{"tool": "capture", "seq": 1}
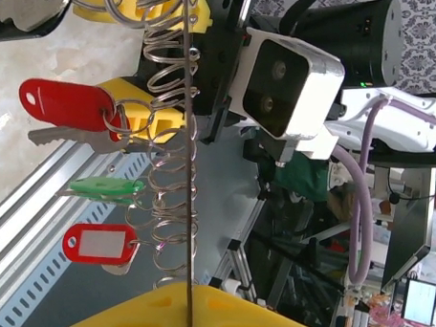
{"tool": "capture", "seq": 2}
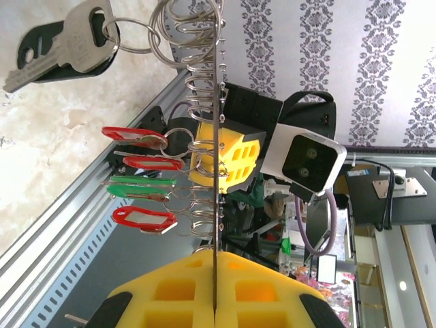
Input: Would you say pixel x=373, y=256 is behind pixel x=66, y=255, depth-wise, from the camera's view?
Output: yes
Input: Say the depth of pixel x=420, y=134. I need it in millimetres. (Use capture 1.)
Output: 445 millimeters
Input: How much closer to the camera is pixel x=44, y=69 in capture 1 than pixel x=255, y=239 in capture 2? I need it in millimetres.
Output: 2587 millimeters
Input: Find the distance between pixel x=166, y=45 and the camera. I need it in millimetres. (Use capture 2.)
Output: 647 millimeters
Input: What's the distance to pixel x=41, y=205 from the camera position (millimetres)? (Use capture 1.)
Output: 410 millimeters
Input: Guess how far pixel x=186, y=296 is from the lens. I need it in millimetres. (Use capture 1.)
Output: 81 millimeters
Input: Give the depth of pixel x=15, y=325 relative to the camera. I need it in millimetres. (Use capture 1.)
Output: 399 millimeters
